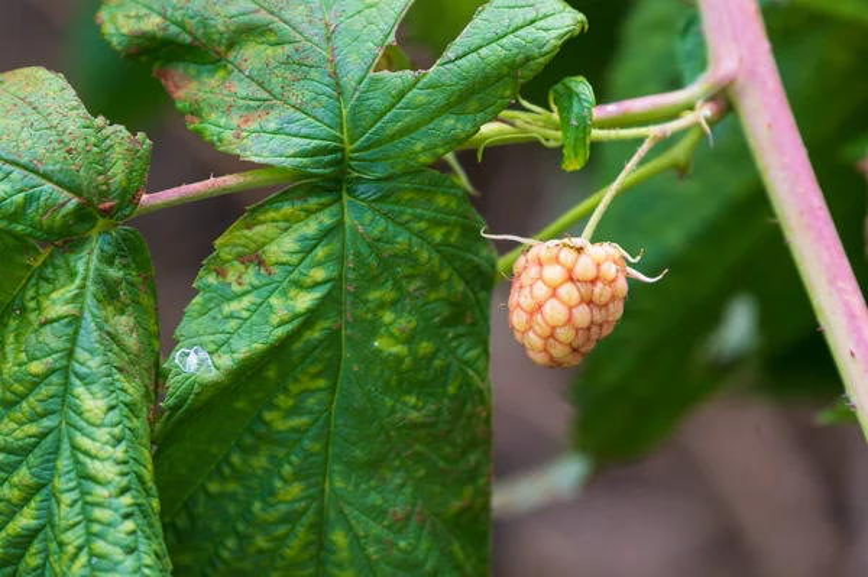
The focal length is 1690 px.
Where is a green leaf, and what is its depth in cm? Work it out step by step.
Location: (575, 119)
Endpoints: (573, 77), (577, 169)
Apparent span = √((577 - 573)² + (169 - 77)²) = 92 px
True span ≈ 1.4 cm
Depth = focal length · true span / apparent span = 1690 · 1.4 / 92 = 25.7 cm
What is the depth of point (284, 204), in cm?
25.4
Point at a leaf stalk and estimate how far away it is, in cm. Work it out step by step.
Location: (216, 188)
Endpoints: (130, 217), (300, 172)
Apparent span = √((300 - 130)² + (217 - 172)²) = 176 px
True span ≈ 2.6 cm
Depth = focal length · true span / apparent span = 1690 · 2.6 / 176 = 25.0 cm
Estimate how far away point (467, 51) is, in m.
0.25
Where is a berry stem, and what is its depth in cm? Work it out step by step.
Location: (592, 201)
Endpoints: (495, 276), (703, 135)
Apparent span = √((703 - 495)² + (276 - 135)²) = 251 px
True span ≈ 4.1 cm
Depth = focal length · true span / apparent span = 1690 · 4.1 / 251 = 27.6 cm
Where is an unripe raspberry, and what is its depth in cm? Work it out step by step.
Location: (567, 298)
Endpoints: (528, 355), (606, 243)
Apparent span = √((606 - 528)² + (355 - 243)²) = 136 px
True span ≈ 2.0 cm
Depth = focal length · true span / apparent span = 1690 · 2.0 / 136 = 24.9 cm
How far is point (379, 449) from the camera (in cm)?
26.2
